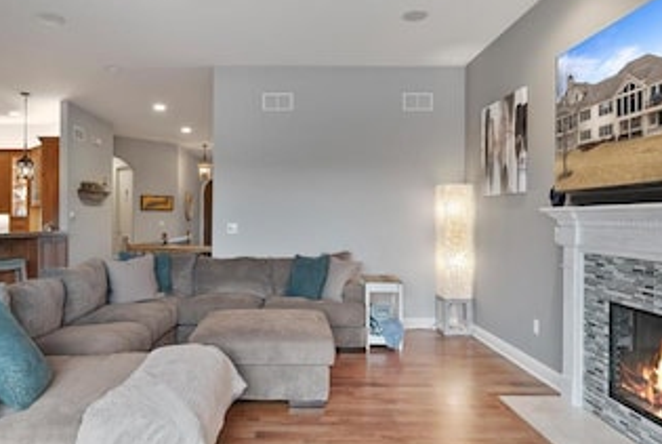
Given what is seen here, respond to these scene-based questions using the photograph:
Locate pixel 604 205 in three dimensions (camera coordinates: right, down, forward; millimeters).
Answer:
(1582, -99, 3113)

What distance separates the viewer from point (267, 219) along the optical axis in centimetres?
586

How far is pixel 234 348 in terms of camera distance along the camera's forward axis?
3416mm

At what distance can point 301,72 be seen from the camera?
583cm

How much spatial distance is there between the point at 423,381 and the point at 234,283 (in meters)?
2.20

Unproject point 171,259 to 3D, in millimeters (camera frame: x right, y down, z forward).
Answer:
(-1698, 397, 5261)

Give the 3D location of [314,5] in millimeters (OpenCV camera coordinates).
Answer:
(-157, -1756, 4123)

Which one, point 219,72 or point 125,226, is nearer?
point 219,72

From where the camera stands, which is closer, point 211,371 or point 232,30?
point 211,371

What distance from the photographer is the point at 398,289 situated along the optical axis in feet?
16.6

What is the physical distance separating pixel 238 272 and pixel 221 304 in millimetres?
558

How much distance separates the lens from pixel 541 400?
351 cm

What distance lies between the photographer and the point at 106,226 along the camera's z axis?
898 cm

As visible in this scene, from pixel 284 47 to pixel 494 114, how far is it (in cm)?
216

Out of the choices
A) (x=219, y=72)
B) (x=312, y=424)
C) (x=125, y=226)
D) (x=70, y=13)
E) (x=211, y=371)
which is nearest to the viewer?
(x=211, y=371)

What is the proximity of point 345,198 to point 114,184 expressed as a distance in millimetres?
6512

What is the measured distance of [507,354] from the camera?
4689 millimetres

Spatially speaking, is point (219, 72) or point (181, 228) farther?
point (181, 228)

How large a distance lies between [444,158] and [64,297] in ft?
13.6

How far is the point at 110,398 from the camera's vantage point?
2016mm

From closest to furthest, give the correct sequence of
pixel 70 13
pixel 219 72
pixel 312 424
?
pixel 312 424
pixel 70 13
pixel 219 72

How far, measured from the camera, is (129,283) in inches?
184

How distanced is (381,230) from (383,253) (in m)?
0.27
